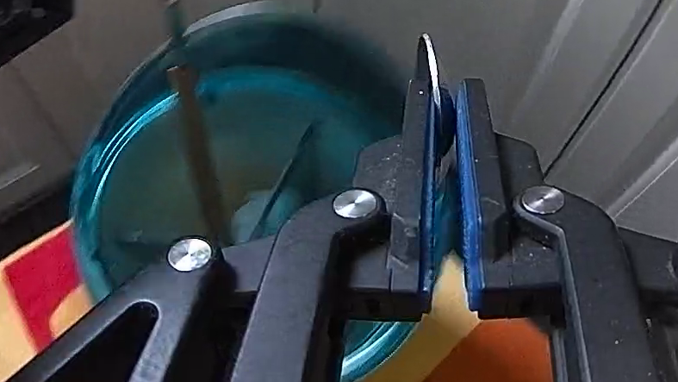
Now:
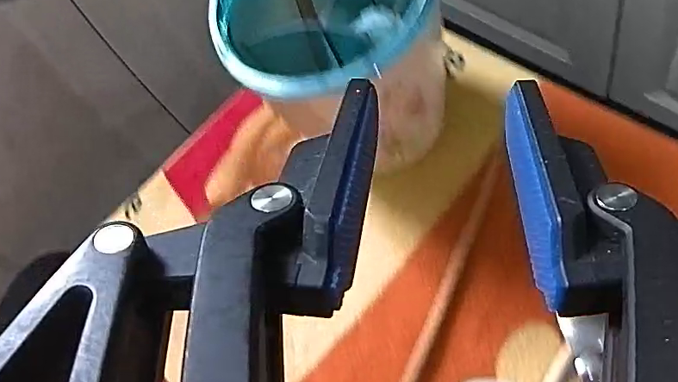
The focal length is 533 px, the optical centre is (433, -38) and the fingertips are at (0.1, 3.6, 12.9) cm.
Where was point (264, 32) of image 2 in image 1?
[143, 217]
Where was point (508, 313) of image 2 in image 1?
out of view
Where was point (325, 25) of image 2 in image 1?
[232, 224]
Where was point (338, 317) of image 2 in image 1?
out of view
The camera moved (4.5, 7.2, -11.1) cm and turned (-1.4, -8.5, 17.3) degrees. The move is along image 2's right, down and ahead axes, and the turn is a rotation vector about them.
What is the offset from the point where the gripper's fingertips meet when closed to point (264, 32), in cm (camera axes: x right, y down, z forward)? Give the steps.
Same point in image 1: (143, 217)
Lens distortion: too large to triangulate
Depth ≈ 28.2 cm
Right of the camera ≈ -9.3 cm
Down from the camera ≈ 3.9 cm
From the fingertips = (right, down, depth) - fingertips = (-9.3, 3.9, 28.2) - (0.1, 3.6, 12.9) = (-9.4, 0.3, 15.3) cm
If I closed now, would that point be between the fingertips? no
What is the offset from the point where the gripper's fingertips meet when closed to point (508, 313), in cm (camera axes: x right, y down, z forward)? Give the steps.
Same point in image 1: out of view, so can't triangulate
Depth ≈ 23.0 cm
Right of the camera ≈ 3.9 cm
Down from the camera ≈ 18.2 cm
From the fingertips = (right, down, depth) - fingertips = (3.9, 18.2, 23.0) - (0.1, 3.6, 12.9) = (3.8, 14.6, 10.1) cm
If I closed now, would that point be between the fingertips? no
